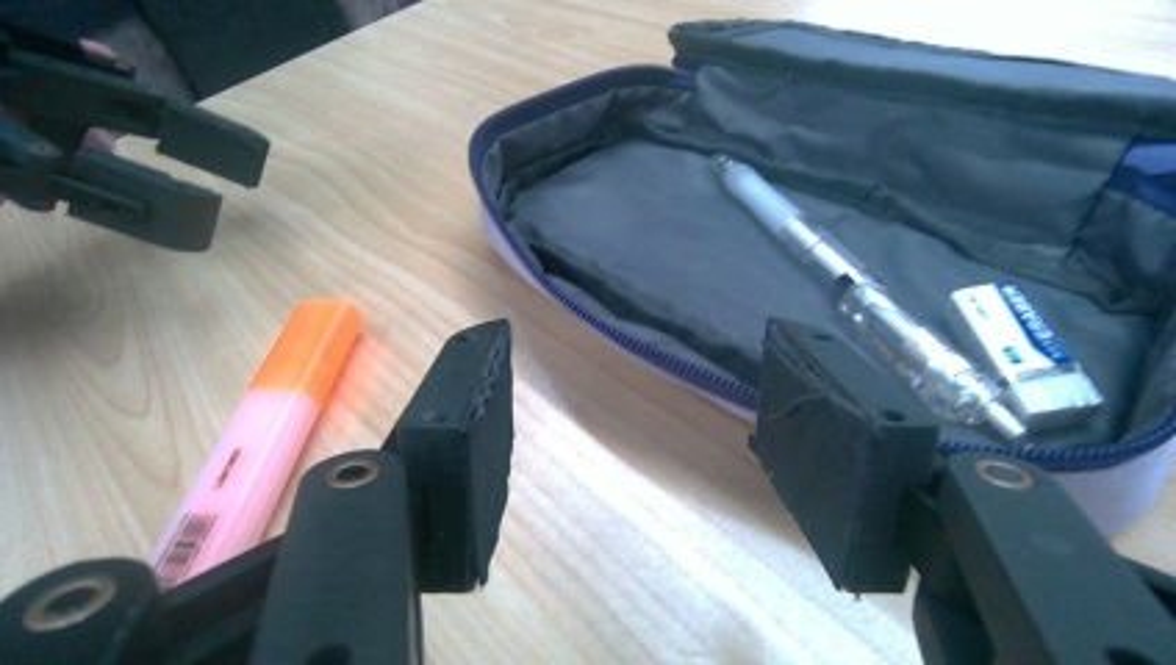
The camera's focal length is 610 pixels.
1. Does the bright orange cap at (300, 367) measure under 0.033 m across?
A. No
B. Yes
B.
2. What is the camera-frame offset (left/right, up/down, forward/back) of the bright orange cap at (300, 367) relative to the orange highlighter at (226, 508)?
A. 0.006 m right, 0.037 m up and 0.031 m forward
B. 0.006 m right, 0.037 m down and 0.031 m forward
A.
